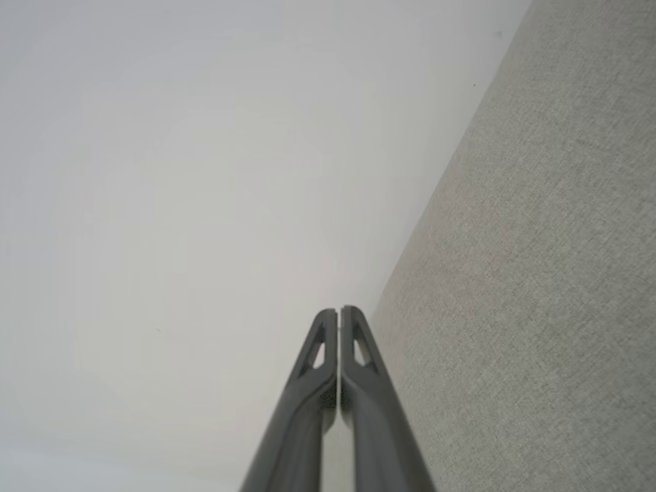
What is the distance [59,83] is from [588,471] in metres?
0.630

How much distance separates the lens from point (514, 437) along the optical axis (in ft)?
0.628

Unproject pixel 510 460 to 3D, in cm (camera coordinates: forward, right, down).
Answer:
(19.0, 9.6, 11.3)

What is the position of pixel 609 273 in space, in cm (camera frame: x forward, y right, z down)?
(16.8, 13.0, 1.3)

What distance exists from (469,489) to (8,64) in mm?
649

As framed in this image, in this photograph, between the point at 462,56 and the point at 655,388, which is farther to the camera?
the point at 462,56

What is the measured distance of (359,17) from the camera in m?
0.486

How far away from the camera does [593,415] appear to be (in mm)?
157

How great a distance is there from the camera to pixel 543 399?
0.181m

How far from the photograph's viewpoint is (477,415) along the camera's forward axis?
0.221 metres

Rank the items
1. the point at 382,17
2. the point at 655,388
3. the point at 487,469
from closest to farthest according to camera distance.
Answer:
the point at 655,388, the point at 487,469, the point at 382,17

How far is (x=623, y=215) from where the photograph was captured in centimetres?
16.9

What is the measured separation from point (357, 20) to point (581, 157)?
38.4 centimetres

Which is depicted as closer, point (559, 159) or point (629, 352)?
point (629, 352)

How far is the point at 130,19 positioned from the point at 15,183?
283 millimetres

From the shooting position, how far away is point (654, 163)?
0.532 ft

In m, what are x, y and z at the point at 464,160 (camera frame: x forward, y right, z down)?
(0.349, 0.128, -0.080)

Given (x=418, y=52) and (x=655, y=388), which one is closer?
(x=655, y=388)

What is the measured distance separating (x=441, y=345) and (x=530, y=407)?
0.095 meters

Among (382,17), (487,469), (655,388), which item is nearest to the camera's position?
(655,388)

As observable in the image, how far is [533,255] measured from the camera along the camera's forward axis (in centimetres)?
21.7

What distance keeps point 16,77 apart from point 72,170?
12.6 centimetres

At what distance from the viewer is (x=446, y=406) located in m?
0.252
